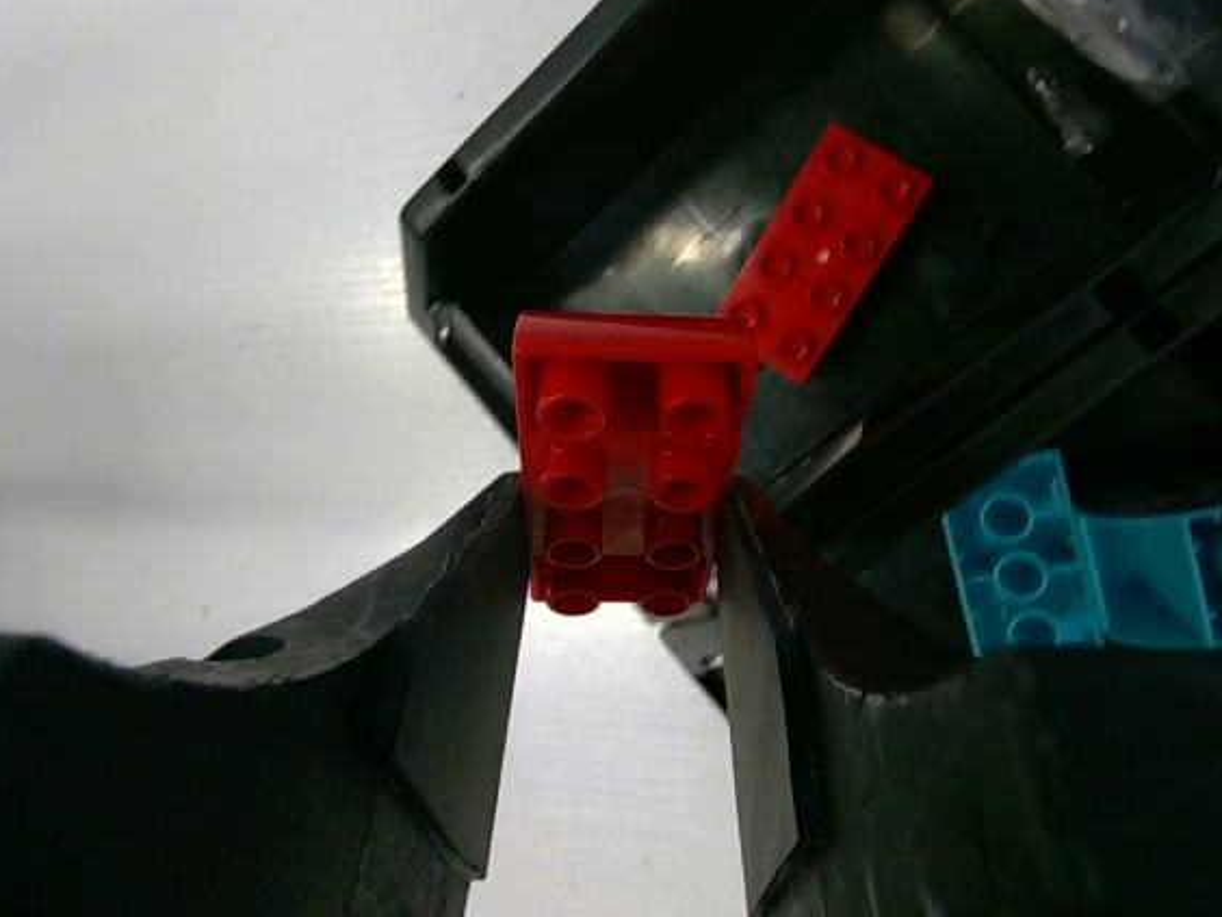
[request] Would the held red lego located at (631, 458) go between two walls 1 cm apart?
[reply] no
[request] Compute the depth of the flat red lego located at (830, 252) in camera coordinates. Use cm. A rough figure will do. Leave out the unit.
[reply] 23
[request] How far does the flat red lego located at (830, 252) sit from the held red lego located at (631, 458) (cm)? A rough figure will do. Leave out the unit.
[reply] 12
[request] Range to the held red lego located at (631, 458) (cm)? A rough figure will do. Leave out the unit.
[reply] 13
